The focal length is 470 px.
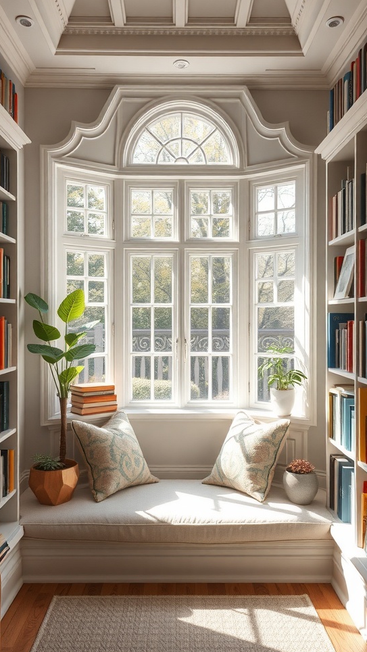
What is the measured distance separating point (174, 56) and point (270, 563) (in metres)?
3.33

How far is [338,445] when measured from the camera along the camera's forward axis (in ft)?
9.42

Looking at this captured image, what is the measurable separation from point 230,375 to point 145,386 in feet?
2.20

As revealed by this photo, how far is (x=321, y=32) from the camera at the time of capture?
2922mm

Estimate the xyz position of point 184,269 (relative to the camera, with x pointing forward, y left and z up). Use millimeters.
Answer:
(3725, -10, 446)

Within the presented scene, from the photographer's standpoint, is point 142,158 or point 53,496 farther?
point 142,158

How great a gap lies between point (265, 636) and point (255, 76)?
357 centimetres

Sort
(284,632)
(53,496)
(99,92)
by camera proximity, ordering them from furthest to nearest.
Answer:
(99,92) → (53,496) → (284,632)

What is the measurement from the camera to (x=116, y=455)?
3.13m

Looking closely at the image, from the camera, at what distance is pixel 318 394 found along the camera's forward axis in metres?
3.44

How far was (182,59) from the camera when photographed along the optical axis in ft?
10.7

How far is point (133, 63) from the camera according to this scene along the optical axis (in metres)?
3.33

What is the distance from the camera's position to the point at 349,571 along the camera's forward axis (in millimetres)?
2567

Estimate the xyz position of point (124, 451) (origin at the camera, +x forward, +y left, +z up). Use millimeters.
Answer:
(3180, 394, -843)

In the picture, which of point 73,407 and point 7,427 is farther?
point 73,407

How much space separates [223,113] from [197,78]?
32cm

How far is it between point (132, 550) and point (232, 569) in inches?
24.1

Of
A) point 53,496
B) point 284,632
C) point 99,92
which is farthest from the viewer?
point 99,92

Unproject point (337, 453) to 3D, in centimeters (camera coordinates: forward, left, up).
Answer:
(305, -99, -82)

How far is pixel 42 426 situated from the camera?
11.4 feet

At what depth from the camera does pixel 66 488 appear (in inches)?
119

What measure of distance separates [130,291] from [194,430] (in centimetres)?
119

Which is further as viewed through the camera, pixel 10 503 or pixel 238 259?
pixel 238 259
